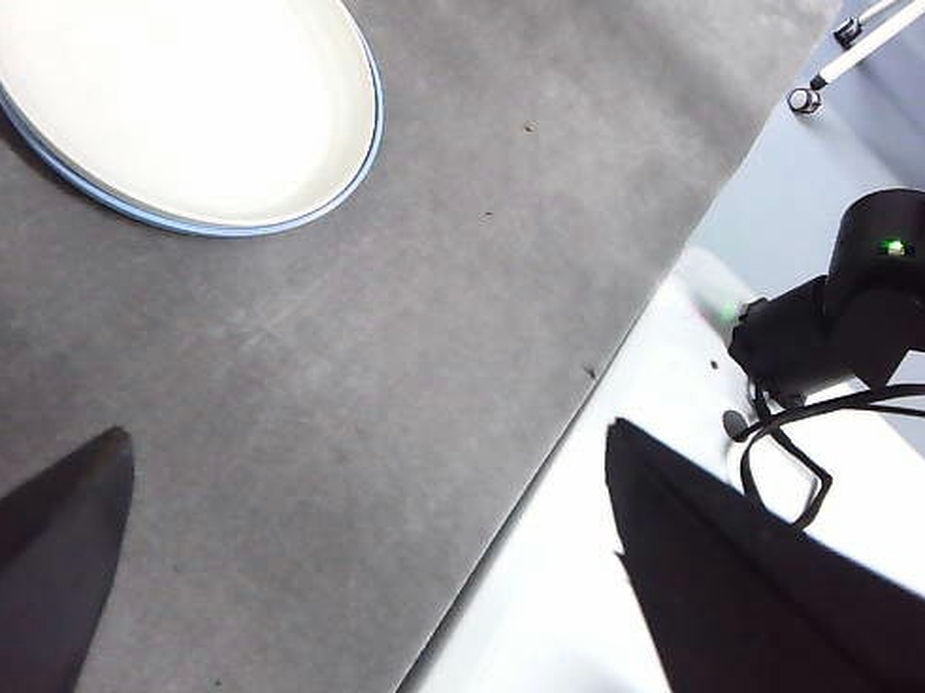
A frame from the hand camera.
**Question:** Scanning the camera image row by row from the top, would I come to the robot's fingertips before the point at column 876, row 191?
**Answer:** no

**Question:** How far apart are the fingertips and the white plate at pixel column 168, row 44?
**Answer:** 360 mm

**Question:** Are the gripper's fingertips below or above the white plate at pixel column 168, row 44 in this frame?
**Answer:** below

